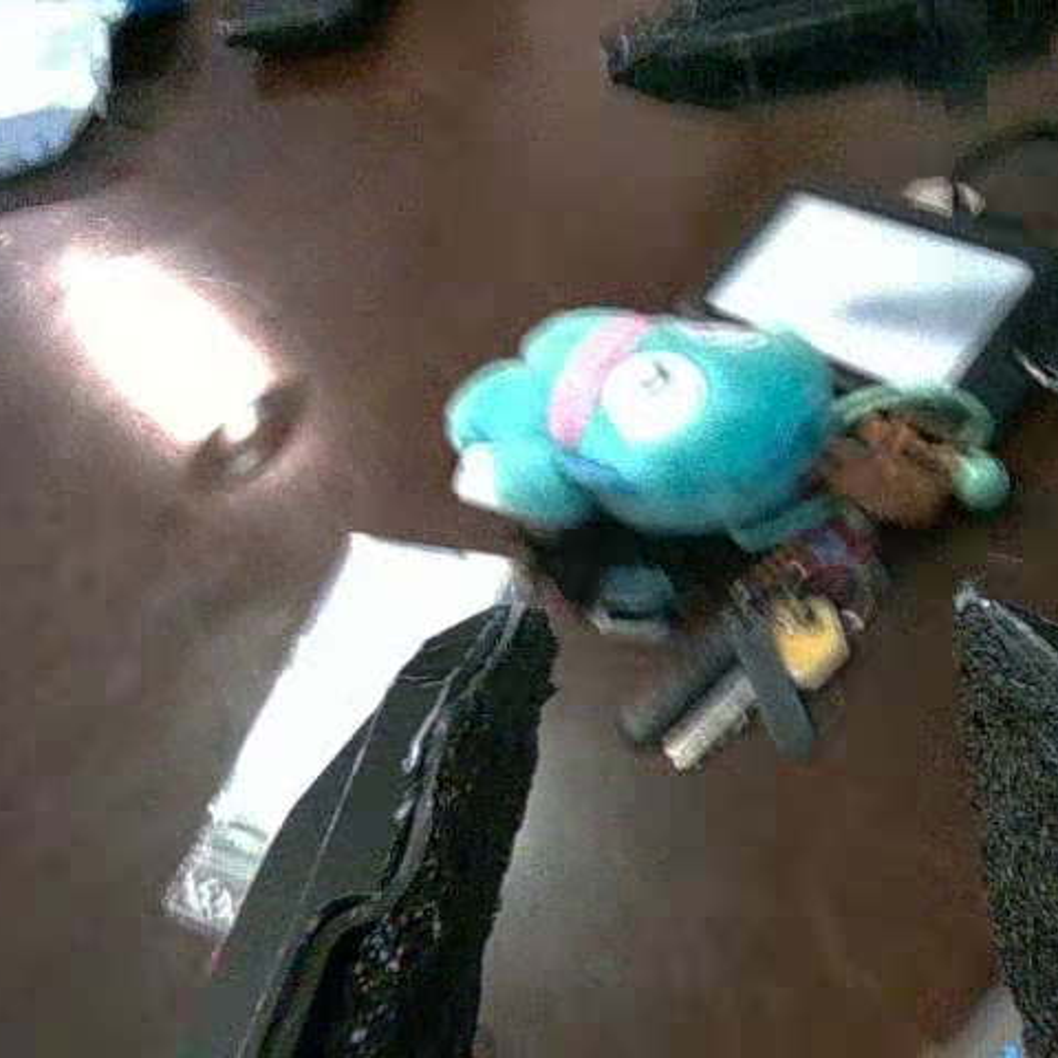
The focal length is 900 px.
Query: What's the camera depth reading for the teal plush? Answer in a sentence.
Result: I'd say 0.215 meters.
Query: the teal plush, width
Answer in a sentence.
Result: It measures about 0.057 meters.
